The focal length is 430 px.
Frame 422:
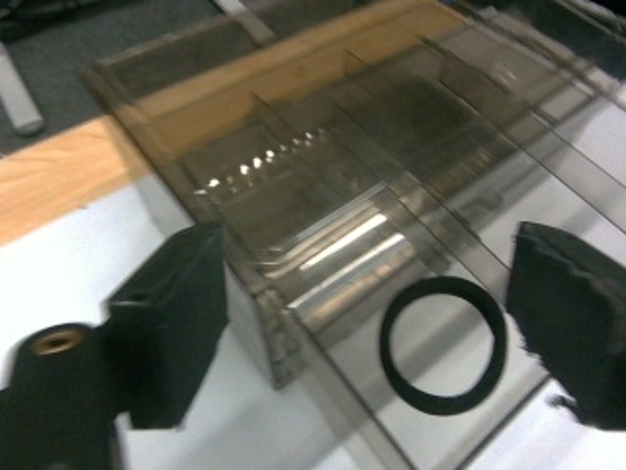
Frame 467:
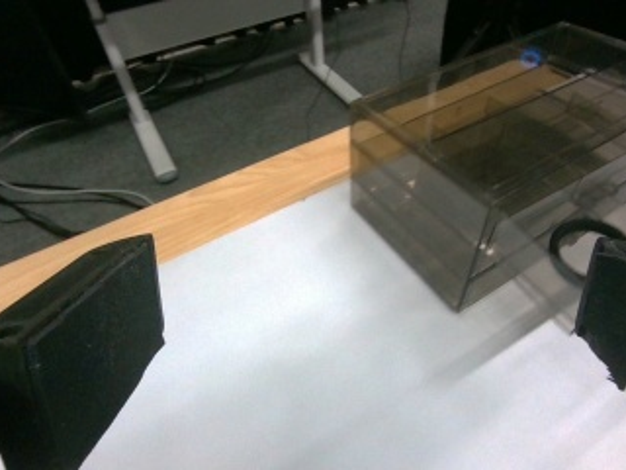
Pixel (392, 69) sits 180.7 cm from the camera.
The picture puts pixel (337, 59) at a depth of 189.2 cm.
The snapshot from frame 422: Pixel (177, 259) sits 8.4 cm from the camera.
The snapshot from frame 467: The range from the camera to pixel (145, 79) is 180.6 cm.
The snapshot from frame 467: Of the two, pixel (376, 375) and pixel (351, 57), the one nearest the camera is pixel (376, 375).
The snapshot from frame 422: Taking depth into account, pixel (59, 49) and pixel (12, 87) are 24.2 cm apart.
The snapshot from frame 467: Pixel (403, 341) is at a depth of 28.5 cm.
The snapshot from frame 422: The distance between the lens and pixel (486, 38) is 25.1 cm.
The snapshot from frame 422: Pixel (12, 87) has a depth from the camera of 121.0 cm.
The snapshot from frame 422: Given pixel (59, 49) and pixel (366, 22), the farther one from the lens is pixel (59, 49).
